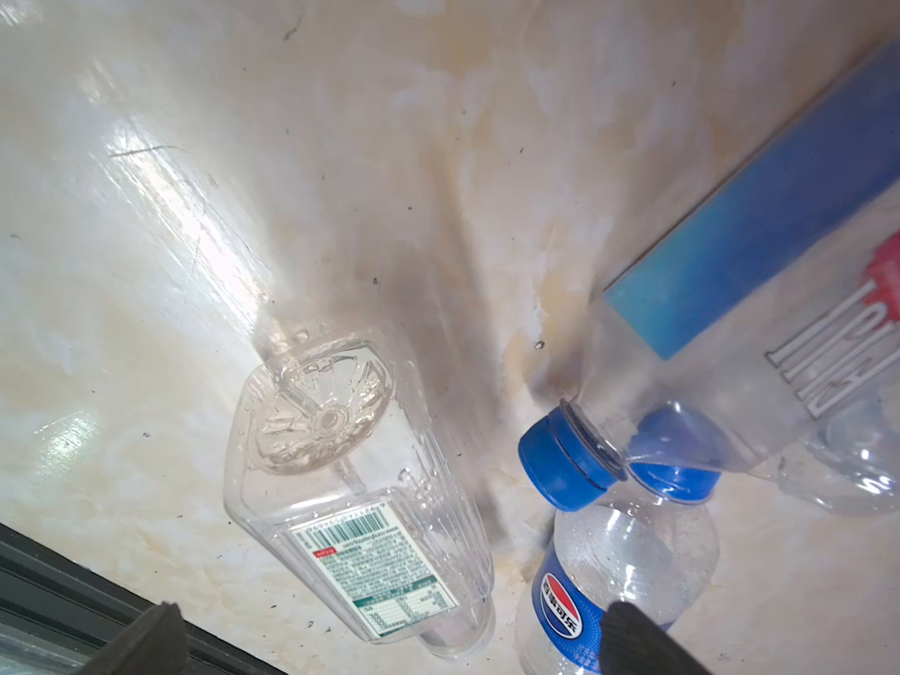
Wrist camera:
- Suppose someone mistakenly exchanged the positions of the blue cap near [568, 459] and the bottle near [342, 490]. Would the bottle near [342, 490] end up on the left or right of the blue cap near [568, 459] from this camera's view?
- right
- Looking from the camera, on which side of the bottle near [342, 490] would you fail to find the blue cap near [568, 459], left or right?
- left
